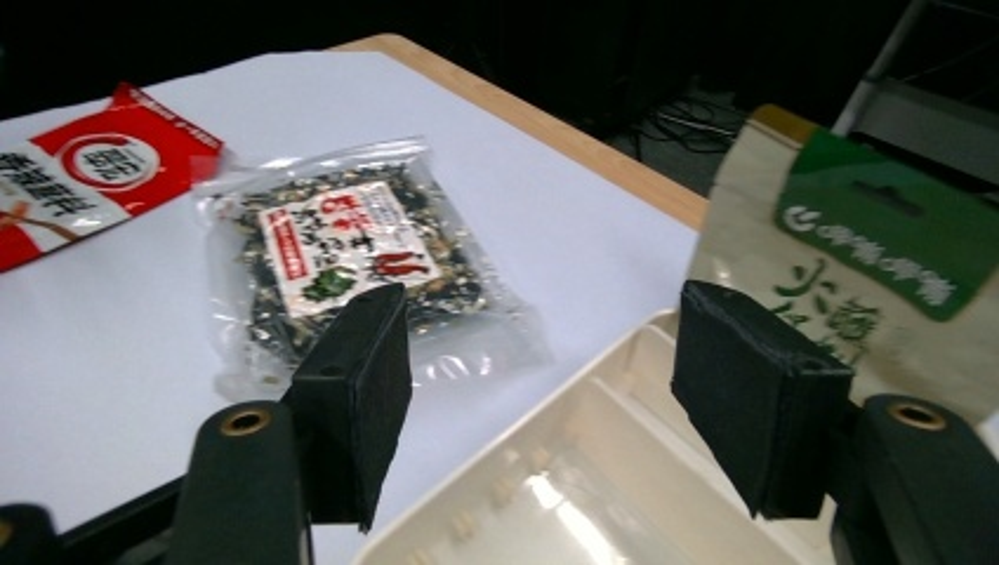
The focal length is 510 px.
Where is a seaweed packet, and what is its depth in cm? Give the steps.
Position in the image: (335, 224)
Edges: (214, 288), (482, 252)
Apparent size = sqrt((482 - 214)^2 + (288 - 252)^2) = 270 px
True size: about 17.8 cm
Distance = focal length * true size / apparent size = 510 * 17.8 / 270 = 33.6 cm
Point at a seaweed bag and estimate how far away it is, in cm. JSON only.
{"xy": [844, 238], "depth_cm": 20.0}
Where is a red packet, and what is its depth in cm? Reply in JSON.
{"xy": [95, 170], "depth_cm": 42.2}
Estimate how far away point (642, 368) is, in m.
0.282
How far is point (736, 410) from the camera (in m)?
0.079
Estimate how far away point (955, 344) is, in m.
0.180
